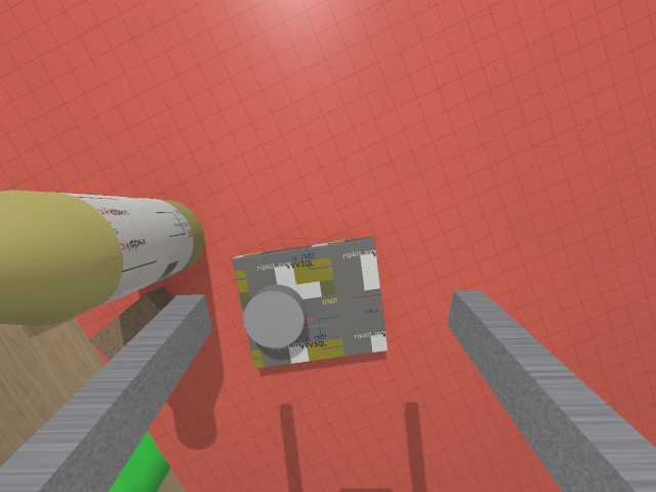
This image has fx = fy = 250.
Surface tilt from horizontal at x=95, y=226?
90°

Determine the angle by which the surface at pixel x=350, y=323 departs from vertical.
90°

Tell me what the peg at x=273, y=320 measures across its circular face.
39mm

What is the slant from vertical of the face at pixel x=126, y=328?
90°

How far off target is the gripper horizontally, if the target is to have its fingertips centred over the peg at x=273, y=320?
51mm

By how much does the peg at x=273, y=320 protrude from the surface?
14mm

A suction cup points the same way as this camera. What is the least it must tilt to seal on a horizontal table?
8°

